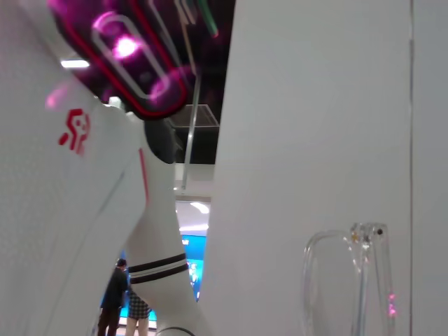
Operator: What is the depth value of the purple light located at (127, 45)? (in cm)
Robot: about 25 cm
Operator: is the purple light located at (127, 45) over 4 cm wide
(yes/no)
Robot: no
